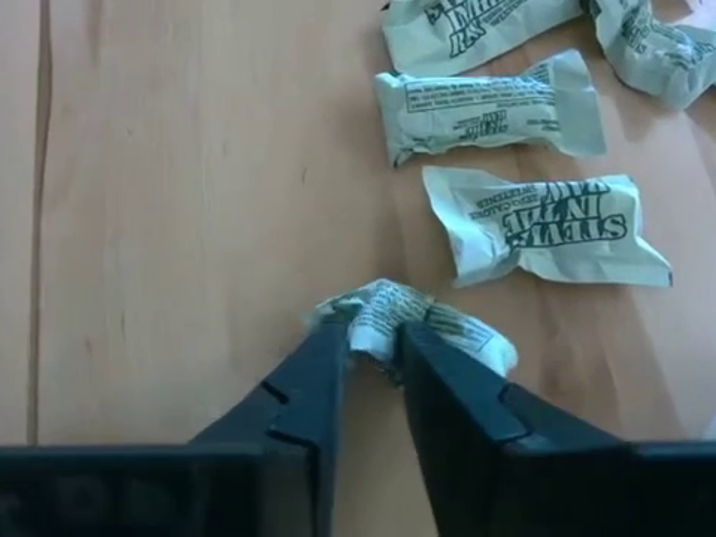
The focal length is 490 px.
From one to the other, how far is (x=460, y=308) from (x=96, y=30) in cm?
12.0

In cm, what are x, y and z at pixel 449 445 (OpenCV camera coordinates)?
(1.5, 2.8, 7.9)

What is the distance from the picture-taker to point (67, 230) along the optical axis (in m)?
0.111

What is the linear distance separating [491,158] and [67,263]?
0.107 m

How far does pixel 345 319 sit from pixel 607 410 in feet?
0.210

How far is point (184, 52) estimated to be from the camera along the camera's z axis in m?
0.127

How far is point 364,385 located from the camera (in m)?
0.109

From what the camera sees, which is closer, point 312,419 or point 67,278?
point 312,419

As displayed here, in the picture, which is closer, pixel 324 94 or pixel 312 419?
pixel 312 419

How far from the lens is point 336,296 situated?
11.3cm

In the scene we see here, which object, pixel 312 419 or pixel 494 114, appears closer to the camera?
pixel 312 419

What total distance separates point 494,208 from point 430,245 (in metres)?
0.017

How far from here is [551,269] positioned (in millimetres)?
114

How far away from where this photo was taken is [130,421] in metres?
0.101

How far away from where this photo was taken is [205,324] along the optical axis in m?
0.108

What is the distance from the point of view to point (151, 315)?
0.352 ft

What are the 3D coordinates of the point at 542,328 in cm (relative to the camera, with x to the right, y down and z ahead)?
(4.3, 1.4, 11.7)
